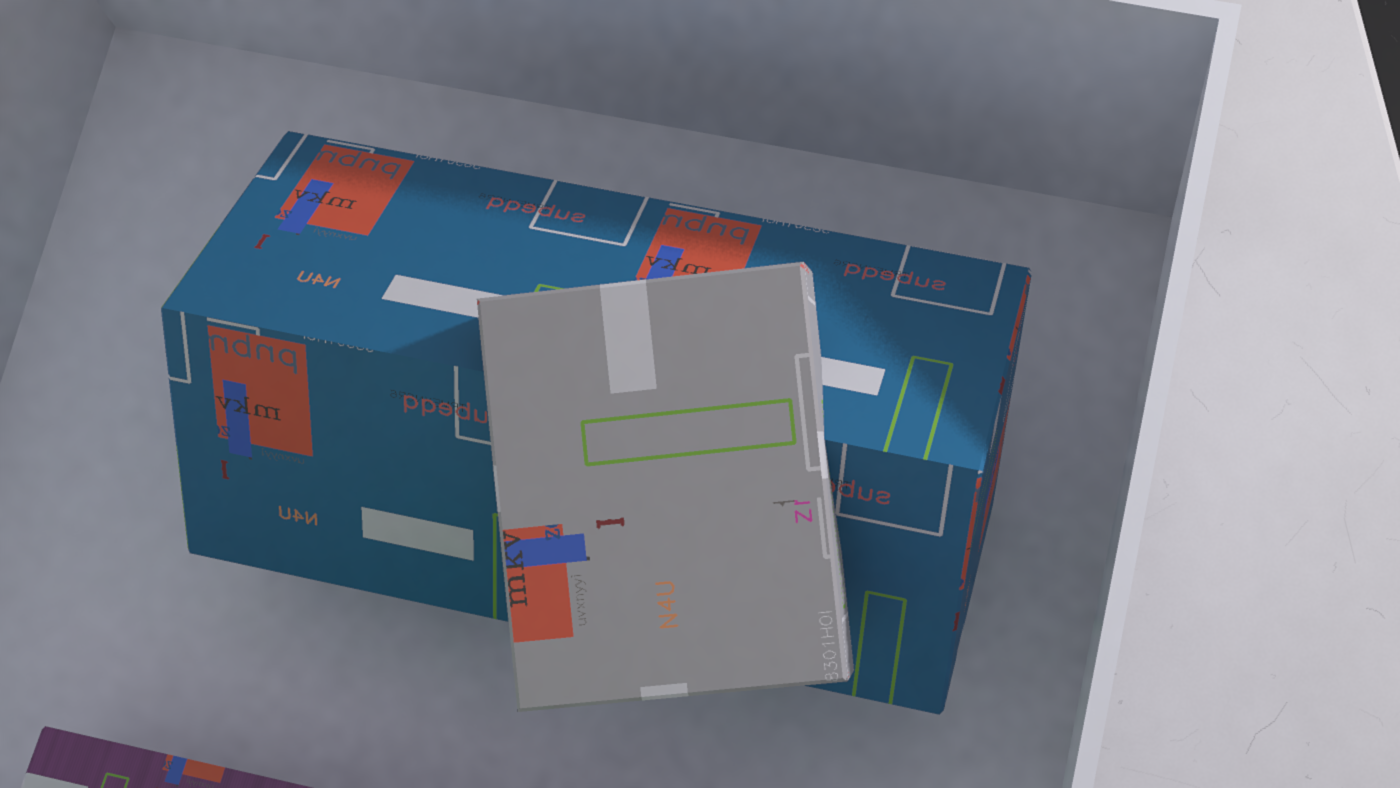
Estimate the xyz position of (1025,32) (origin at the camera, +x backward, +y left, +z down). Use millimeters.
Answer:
(-546, -73, -81)

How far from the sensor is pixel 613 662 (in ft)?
1.671

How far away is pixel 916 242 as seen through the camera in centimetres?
63.4

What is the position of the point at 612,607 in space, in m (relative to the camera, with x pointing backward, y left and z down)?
(-0.510, 0.018, 0.045)

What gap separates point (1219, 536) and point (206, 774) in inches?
9.95

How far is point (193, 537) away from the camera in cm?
58.0

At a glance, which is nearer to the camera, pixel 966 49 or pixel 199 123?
pixel 966 49

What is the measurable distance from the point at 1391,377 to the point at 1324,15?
0.101 m

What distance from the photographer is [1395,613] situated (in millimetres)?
597

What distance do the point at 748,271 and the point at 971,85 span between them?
0.333 ft

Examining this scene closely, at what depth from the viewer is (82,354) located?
0.648 metres

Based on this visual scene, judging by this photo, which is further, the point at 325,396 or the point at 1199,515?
the point at 1199,515

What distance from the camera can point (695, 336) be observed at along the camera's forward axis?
1.671ft

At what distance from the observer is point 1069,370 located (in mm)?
620

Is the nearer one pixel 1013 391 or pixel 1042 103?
pixel 1042 103

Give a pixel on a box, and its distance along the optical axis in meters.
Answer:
(664, 488), 0.509 meters

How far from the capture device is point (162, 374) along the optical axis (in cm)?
64.4

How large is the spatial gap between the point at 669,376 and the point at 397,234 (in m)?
0.089
